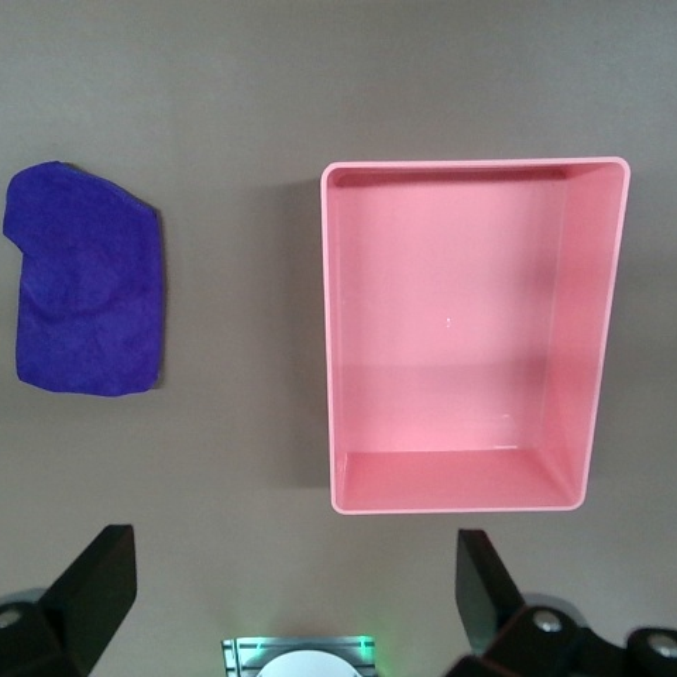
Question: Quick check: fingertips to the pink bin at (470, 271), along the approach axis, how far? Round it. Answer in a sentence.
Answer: Along the tool axis, the pink bin at (470, 271) sits beyond the tool tip by 0.39 m.

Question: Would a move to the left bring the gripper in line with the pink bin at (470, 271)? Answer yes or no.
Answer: No

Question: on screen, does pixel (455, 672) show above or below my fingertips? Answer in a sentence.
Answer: In the image, pixel (455, 672) is below the fingertips.

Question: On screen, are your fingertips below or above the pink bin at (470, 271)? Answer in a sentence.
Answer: In the photo, the fingertips are below the pink bin at (470, 271).

